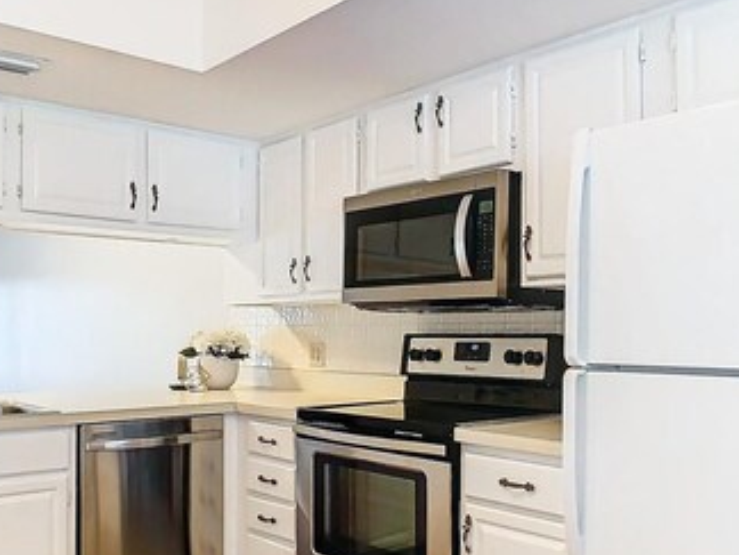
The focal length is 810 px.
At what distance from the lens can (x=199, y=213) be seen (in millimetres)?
3676

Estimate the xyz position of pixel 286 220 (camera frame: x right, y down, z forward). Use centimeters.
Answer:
(-38, -25, 370)

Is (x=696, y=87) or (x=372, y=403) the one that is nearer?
(x=696, y=87)

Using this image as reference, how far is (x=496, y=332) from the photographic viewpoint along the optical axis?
308 centimetres

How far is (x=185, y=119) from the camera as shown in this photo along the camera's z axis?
3515 millimetres

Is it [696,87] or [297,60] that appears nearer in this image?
[696,87]

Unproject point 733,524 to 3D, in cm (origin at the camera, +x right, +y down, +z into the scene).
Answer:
(72, 49, 160)

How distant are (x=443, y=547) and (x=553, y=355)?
80 centimetres

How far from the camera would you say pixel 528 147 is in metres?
2.72

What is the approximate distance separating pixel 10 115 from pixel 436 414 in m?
1.97

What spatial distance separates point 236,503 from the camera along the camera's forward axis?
3.26 metres

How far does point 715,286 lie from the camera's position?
167 cm

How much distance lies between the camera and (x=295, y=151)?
12.1 ft

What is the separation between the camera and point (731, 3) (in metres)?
2.28

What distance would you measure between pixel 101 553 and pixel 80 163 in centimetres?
155

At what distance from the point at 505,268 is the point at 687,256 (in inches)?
37.0

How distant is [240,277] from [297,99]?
107 cm

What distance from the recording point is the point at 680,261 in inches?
67.9

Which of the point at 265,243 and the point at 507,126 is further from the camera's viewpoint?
the point at 265,243

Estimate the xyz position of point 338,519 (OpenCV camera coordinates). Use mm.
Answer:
(-108, 846, 2758)

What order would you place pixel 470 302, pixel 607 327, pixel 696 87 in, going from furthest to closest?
pixel 470 302, pixel 696 87, pixel 607 327

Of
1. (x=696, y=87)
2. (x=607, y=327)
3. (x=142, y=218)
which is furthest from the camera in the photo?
(x=142, y=218)

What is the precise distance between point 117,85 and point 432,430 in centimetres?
173
